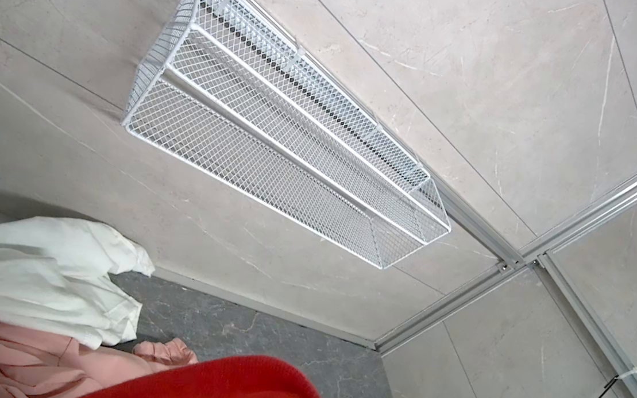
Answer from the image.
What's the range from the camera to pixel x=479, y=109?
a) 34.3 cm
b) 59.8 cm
b

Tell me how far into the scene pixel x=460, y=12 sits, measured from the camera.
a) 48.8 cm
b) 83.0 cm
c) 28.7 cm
a

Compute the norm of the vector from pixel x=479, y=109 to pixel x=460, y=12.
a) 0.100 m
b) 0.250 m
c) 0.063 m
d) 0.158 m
d

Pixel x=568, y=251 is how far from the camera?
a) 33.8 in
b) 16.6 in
a

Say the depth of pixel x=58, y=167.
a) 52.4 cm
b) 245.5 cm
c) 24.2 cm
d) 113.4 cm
a

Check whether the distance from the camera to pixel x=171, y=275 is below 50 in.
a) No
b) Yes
b

